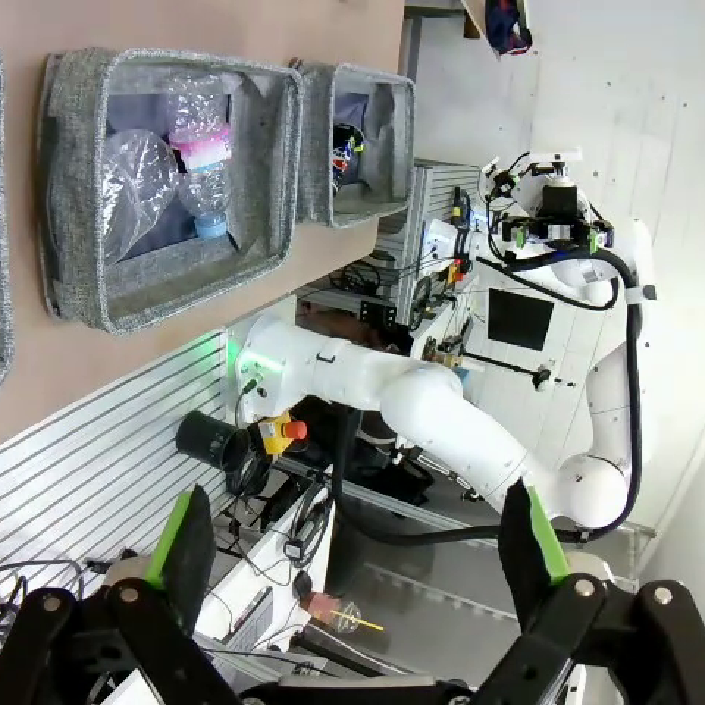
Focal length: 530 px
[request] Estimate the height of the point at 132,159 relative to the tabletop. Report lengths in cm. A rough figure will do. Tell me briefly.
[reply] Its height is 4 cm.
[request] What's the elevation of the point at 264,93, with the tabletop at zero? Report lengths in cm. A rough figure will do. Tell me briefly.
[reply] It's 4 cm up.
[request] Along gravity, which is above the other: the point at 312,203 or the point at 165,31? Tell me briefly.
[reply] The point at 312,203 is higher.
